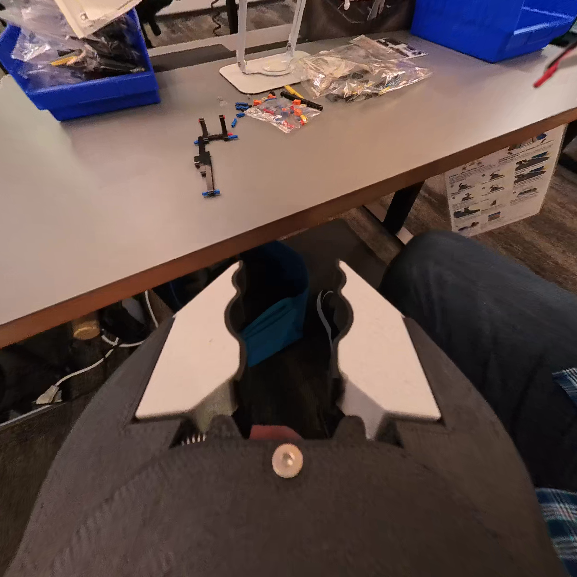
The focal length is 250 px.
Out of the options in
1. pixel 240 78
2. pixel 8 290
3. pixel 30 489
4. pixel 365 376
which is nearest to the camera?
pixel 365 376

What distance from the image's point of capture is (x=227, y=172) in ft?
1.199

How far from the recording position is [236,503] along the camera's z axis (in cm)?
4.3

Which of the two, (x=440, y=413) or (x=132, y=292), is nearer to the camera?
(x=440, y=413)

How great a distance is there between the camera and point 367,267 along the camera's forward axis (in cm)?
110.7

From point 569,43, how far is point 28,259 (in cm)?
165.6

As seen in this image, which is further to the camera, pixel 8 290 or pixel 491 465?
pixel 8 290

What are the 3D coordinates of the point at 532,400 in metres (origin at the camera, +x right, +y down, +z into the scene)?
(0.260, 0.119, 0.261)

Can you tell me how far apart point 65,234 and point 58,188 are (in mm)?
105

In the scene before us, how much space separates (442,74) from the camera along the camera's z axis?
0.531 meters

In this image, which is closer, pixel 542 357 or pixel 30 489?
pixel 542 357

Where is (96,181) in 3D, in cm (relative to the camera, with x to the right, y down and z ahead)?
(-27.9, -15.6, 36.1)

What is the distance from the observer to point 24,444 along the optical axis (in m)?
0.784

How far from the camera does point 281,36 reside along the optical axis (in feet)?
2.276

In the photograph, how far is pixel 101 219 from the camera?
12.54 inches

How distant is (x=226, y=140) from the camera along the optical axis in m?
0.409

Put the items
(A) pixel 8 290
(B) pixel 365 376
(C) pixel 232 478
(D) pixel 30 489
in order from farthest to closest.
(D) pixel 30 489 > (A) pixel 8 290 > (B) pixel 365 376 > (C) pixel 232 478

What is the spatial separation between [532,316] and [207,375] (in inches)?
14.59

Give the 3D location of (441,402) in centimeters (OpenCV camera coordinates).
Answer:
(4.0, 2.9, 6.3)

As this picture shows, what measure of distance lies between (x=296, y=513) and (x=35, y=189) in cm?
51.1

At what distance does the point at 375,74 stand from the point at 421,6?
374mm

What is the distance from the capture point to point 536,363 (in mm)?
269

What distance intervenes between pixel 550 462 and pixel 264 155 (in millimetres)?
490
